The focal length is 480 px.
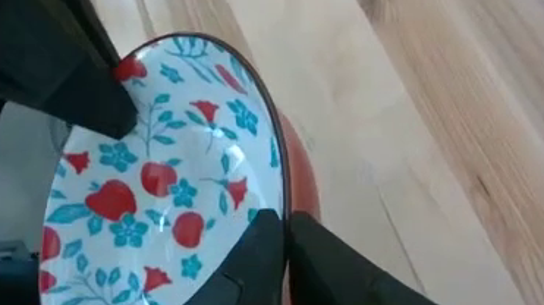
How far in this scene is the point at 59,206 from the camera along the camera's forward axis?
18.2cm

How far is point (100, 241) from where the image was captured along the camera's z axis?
0.18m

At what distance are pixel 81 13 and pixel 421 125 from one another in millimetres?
184

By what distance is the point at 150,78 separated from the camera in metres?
0.17

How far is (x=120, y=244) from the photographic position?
187 mm

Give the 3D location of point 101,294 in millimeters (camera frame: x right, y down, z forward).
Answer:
(-66, 55, 179)

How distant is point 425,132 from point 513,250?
72 mm

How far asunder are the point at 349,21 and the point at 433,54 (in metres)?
0.06

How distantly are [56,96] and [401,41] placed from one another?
0.19 meters

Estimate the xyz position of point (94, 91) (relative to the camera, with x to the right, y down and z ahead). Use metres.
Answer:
(-0.063, -0.022, 0.164)

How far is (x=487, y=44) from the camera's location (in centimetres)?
24.5

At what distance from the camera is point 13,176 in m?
2.44

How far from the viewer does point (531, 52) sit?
232 millimetres

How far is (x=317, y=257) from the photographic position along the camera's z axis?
0.08 metres

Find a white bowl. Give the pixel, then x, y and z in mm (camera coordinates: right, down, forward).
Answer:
[160,201], at (-45, 20, 188)

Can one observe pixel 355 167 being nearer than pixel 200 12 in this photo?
Yes

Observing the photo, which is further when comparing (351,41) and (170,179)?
(351,41)

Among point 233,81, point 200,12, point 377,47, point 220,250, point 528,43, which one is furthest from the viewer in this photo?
point 200,12
